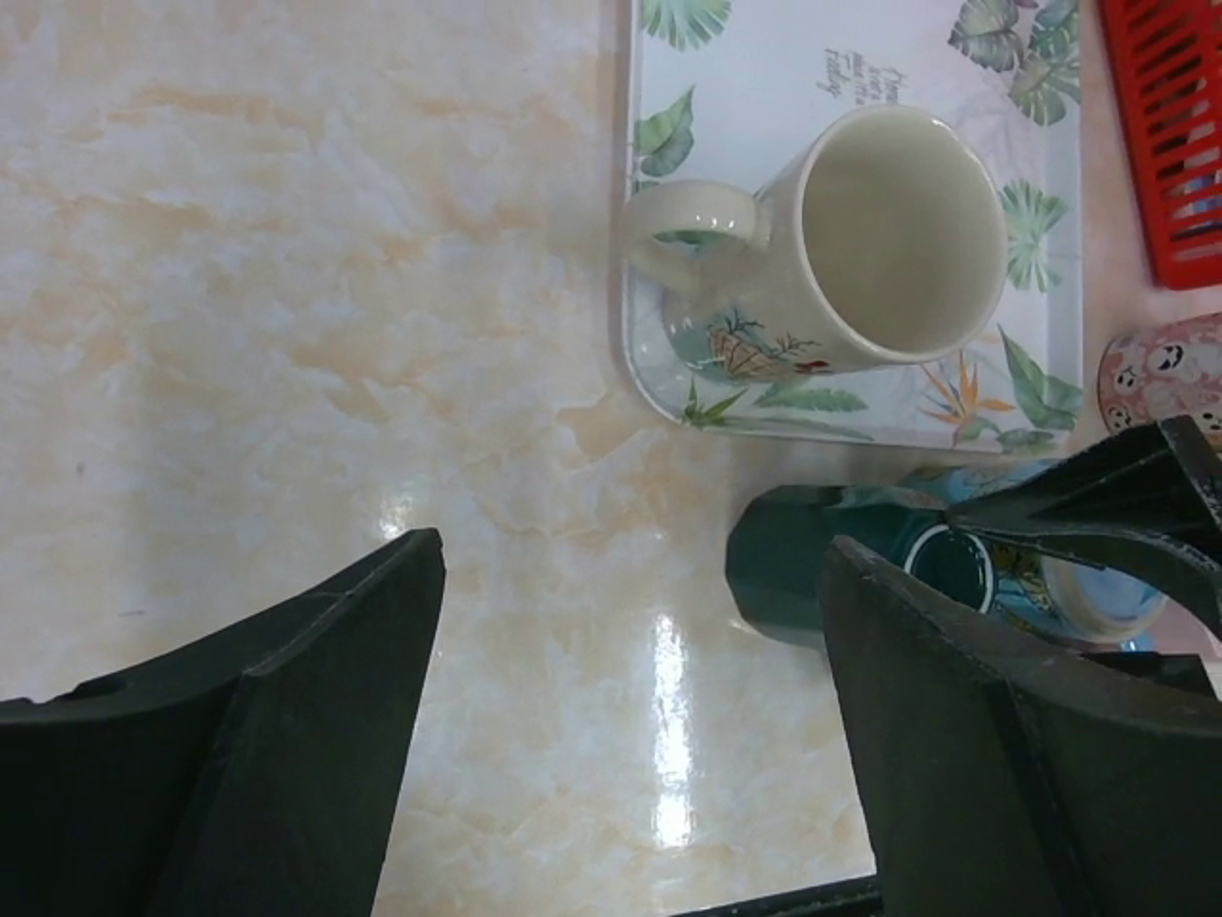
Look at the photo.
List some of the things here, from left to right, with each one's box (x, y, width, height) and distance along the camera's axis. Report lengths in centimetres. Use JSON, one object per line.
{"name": "white leaf-print tray", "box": [622, 0, 461, 455], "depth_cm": 39.8}
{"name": "white ceramic mug", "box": [624, 105, 382, 275], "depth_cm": 31.3}
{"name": "red plastic basket", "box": [1100, 0, 122, 288], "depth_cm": 47.6}

